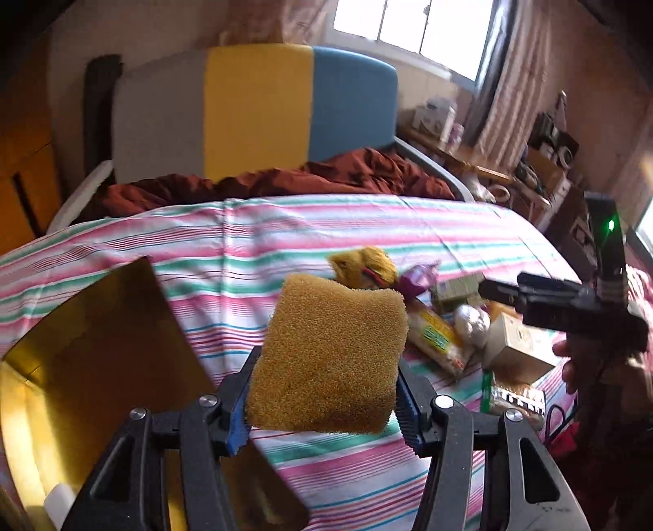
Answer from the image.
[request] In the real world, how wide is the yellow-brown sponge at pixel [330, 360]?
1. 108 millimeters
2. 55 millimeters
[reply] 2. 55 millimeters
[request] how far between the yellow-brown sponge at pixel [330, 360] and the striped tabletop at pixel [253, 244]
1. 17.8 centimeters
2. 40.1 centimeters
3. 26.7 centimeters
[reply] 3. 26.7 centimeters
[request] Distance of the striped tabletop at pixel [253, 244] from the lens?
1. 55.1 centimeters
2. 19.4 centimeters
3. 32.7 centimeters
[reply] 3. 32.7 centimeters
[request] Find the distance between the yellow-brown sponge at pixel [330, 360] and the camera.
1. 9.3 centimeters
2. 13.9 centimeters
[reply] 1. 9.3 centimeters
